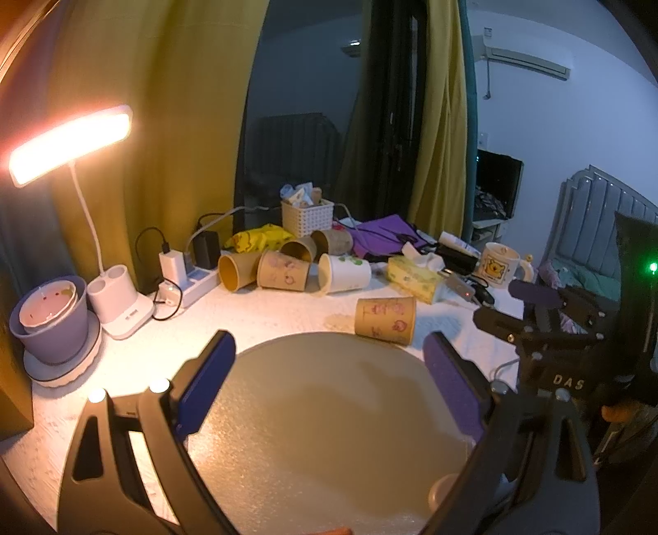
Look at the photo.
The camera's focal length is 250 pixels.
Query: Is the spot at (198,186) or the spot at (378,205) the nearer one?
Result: Of the two, the spot at (198,186) and the spot at (378,205), the one nearest the camera is the spot at (198,186).
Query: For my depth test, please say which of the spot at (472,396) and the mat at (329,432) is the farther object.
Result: Depth comparison of the spot at (472,396) and the mat at (329,432): the farther is the mat at (329,432).
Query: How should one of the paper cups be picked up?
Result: Grip it gently around the side so the thin wall doesn't get crushed.
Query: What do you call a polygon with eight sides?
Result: An octagon
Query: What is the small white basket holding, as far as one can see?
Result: Some crumpled packets or tissue-like items are in the white basket.
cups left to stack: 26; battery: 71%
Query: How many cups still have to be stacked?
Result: There are 26 cups left to stack.
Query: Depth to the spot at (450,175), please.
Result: The spot at (450,175) appears at a camera distance of 1075 mm.
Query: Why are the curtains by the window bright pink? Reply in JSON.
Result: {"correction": "The curtains by the window are not bright pink; they are mostly yellow."}
